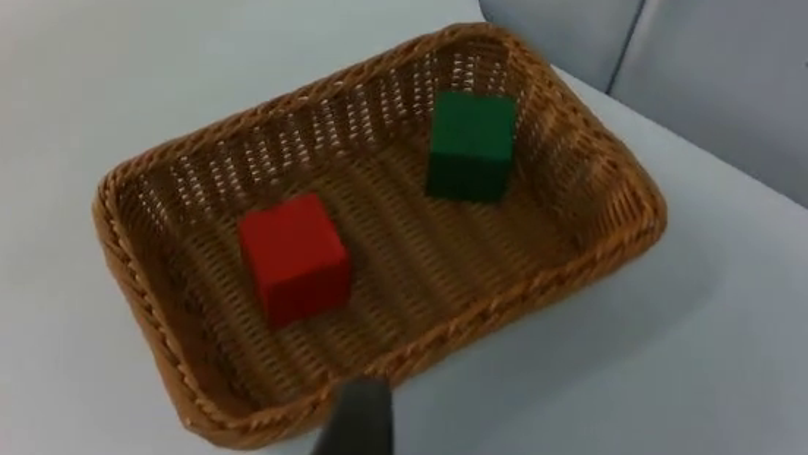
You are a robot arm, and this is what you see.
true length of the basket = 29.0 centimeters.
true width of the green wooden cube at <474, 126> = 4.7 centimeters.
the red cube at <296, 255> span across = 5.2 centimeters.
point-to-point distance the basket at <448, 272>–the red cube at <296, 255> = 10.5 centimeters.
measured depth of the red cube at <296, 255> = 48.7 centimeters.
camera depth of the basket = 54.0 centimeters.
